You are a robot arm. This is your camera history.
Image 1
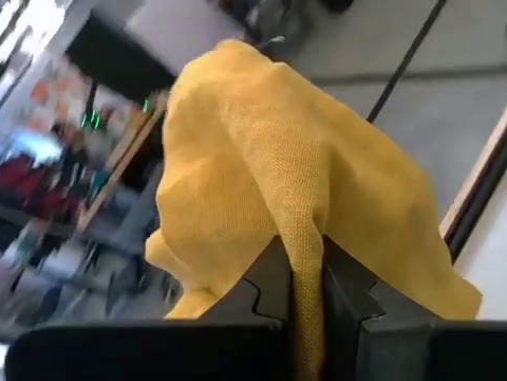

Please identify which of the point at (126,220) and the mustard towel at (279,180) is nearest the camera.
The mustard towel at (279,180).
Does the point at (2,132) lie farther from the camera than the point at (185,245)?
Yes.
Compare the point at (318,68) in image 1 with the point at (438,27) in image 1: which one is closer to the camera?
The point at (438,27) in image 1.
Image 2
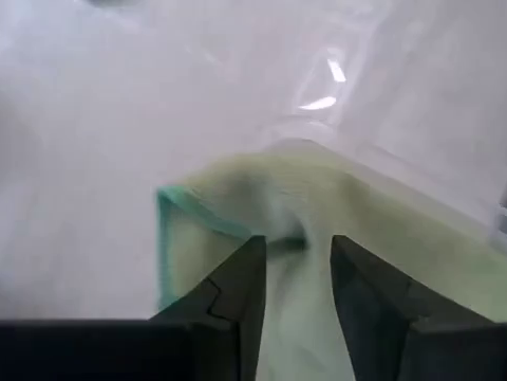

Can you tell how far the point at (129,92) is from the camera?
Roughly 0.3 metres.
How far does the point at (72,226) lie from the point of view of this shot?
Roughly 0.3 metres.
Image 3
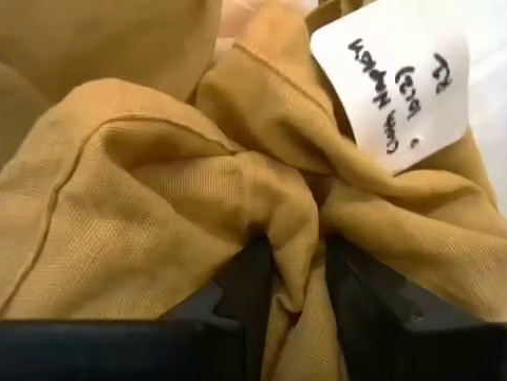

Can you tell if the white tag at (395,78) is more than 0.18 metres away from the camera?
No.
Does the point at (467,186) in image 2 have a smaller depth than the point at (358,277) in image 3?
No.
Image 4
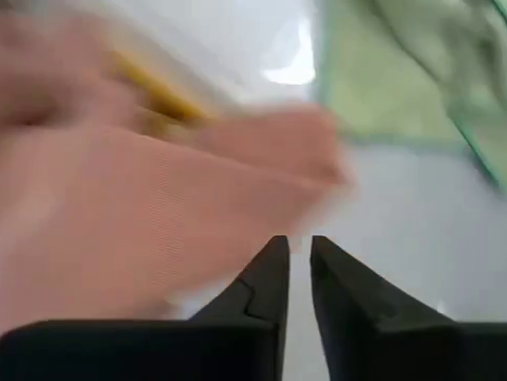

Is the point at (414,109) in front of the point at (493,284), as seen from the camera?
Yes.
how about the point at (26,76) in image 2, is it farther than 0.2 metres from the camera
Yes.
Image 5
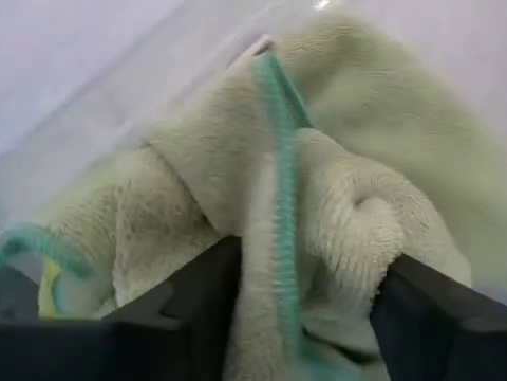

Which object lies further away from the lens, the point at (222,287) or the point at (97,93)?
The point at (97,93).
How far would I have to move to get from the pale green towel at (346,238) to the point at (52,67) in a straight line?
Roughly 0.2 metres.
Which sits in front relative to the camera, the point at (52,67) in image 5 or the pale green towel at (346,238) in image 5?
The pale green towel at (346,238) in image 5.
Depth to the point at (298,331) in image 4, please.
Roughly 0.4 metres.
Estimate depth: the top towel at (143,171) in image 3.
Roughly 0.1 metres.
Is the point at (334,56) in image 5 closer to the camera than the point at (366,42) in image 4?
Yes.
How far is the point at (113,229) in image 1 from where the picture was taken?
Roughly 3.7 metres.
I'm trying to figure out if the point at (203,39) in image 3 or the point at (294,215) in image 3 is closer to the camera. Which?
The point at (294,215) in image 3.
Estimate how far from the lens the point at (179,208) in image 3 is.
Roughly 0.1 metres.
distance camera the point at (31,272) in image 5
Roughly 0.2 metres.
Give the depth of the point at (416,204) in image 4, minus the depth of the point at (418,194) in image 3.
0.3 metres.
